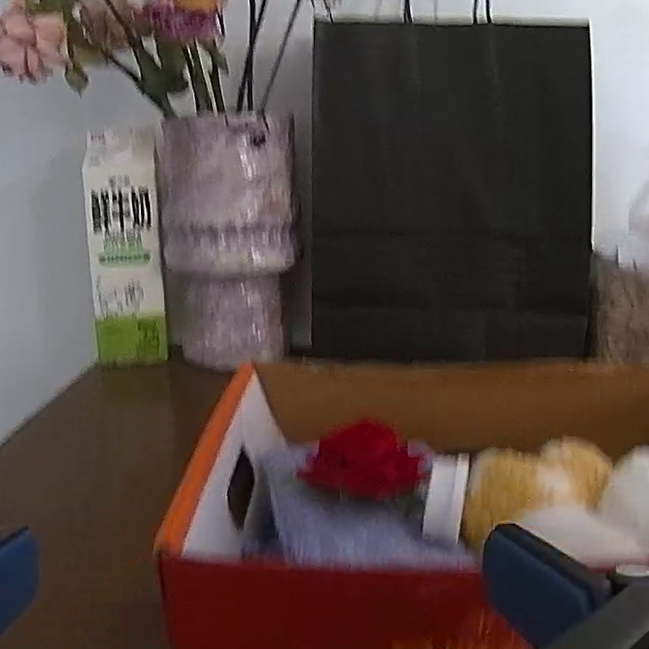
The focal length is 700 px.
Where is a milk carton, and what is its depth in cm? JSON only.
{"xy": [120, 204], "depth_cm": 66.3}
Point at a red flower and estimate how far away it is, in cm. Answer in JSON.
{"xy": [359, 460], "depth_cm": 32.1}
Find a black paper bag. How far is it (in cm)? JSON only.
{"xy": [453, 136], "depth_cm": 58.1}
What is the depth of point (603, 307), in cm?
59.3
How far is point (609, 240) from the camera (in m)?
0.604
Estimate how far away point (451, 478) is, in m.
0.309
